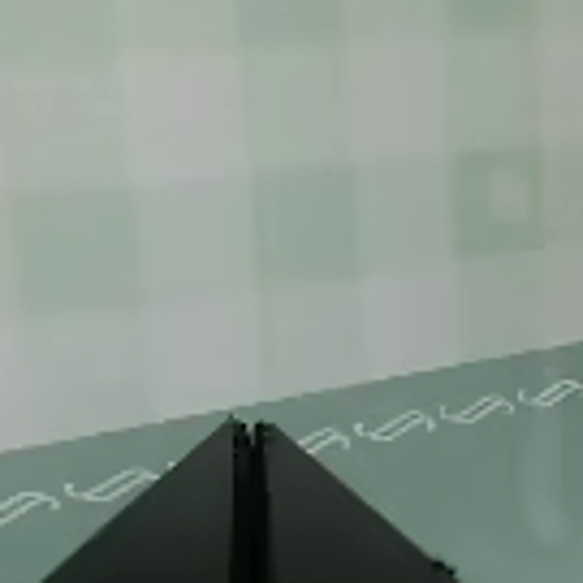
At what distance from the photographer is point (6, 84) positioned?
309mm

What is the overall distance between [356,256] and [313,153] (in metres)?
0.040

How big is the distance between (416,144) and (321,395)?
3.73 inches

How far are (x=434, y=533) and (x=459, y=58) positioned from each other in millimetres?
175

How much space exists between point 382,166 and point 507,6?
0.252ft

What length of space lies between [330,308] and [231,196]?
54 millimetres

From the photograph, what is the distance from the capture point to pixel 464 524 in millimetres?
395

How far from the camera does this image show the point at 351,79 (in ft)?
1.168

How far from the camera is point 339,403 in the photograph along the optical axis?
0.367 m

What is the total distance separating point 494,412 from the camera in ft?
1.296

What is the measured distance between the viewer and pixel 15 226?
315mm

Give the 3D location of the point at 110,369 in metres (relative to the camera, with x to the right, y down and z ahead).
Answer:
(-0.058, 0.025, 0.331)

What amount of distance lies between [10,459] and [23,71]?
0.120 meters

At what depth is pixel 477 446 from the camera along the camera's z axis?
0.393 m

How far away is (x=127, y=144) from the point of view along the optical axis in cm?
32.6

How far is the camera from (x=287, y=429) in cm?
36.0

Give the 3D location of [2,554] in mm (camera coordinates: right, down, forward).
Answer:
(-91, 83, 323)

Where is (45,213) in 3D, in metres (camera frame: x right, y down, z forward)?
(-0.076, -0.024, 0.318)
